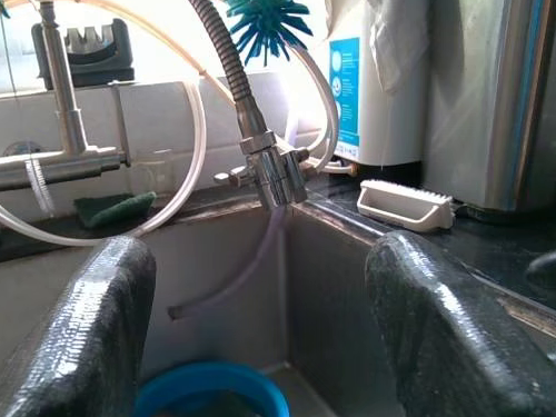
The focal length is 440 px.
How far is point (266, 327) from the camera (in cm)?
51.1
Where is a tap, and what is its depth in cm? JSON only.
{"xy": [266, 174], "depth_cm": 29.2}
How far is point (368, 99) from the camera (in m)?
0.394
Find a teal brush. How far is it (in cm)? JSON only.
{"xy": [266, 6], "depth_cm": 29.0}
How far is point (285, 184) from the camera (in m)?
0.297
